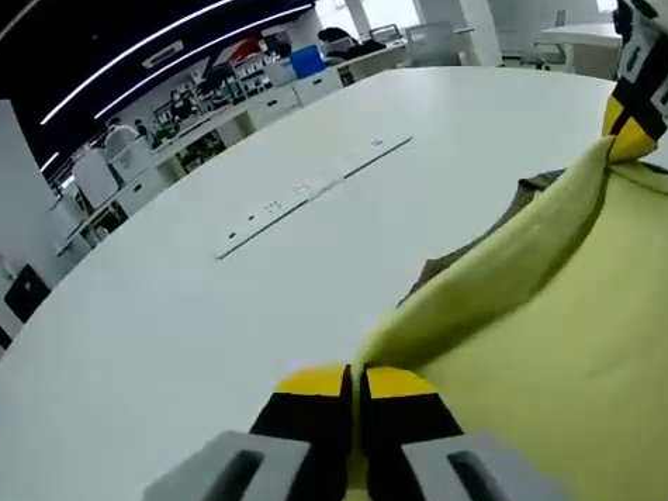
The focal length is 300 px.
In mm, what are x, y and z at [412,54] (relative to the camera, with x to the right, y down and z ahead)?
(715, -1833, 2268)

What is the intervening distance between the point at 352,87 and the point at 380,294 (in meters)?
0.837

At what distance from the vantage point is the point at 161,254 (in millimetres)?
416

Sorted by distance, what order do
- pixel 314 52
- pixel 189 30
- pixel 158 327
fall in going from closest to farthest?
pixel 158 327
pixel 314 52
pixel 189 30

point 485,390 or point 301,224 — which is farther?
point 301,224

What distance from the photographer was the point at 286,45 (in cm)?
388.8

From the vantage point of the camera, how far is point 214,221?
1.349 feet

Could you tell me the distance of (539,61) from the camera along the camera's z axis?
72.66 inches

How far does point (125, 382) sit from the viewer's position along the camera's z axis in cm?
22.0

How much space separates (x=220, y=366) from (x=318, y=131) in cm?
49.0

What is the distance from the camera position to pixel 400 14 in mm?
4147

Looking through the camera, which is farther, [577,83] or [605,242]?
[577,83]

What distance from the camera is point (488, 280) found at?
5.13 inches

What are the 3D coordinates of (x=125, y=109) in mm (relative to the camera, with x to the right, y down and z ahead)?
(-4720, -3062, 4859)

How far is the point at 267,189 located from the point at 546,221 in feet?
1.197

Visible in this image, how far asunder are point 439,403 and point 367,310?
0.373 feet

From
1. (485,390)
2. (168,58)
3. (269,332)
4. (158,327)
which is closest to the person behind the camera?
(485,390)

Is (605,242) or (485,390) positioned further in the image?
(605,242)

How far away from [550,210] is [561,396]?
0.103 meters

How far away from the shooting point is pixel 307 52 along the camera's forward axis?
2.074m

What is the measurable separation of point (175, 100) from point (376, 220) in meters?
6.176

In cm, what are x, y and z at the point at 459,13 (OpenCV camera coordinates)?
(167.7, -325.7, 283.7)

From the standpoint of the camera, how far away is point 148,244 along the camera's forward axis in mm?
483
